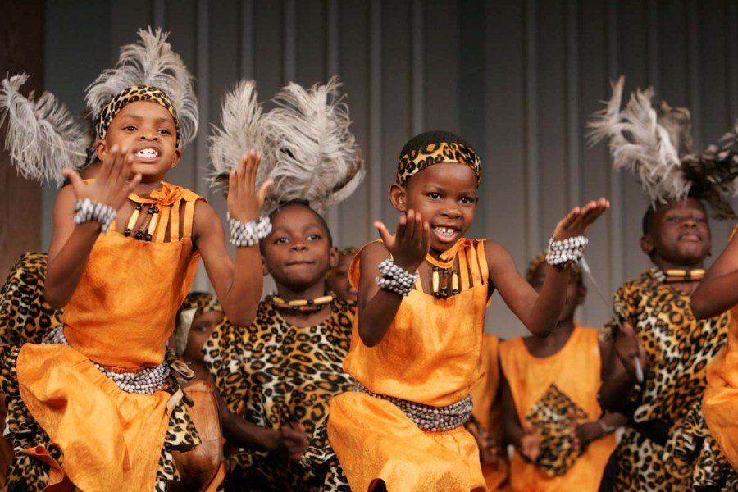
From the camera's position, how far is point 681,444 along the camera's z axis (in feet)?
21.9

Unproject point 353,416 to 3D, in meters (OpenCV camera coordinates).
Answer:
(-0.05, 0.53, 5.82)

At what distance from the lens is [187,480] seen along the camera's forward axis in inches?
269

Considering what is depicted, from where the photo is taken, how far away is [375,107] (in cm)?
1192

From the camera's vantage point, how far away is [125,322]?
561 cm

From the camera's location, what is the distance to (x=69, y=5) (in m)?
11.1

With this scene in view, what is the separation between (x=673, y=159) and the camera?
8199mm

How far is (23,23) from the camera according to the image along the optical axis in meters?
10.6

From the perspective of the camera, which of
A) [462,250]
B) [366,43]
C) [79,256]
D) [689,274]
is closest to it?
[79,256]

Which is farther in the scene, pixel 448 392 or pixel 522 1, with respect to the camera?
pixel 522 1

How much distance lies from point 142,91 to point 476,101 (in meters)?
6.52

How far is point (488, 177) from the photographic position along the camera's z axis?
40.6ft

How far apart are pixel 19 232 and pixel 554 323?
548 centimetres

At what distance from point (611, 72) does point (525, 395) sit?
3508 mm

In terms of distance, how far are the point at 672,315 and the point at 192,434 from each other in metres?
2.88

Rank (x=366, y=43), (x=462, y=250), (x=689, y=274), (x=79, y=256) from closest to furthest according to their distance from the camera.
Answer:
1. (x=79, y=256)
2. (x=462, y=250)
3. (x=689, y=274)
4. (x=366, y=43)

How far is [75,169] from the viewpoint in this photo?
24.0 feet

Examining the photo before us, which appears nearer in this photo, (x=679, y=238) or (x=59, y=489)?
(x=59, y=489)

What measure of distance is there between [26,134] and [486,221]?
595 cm

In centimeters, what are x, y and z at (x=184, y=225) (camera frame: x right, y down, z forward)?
(-57, -6, 573)

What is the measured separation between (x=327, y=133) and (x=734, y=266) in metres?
2.43

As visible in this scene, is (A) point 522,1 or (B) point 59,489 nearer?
(B) point 59,489

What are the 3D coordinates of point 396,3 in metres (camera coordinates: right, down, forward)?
(0.18, -1.56, 12.01)
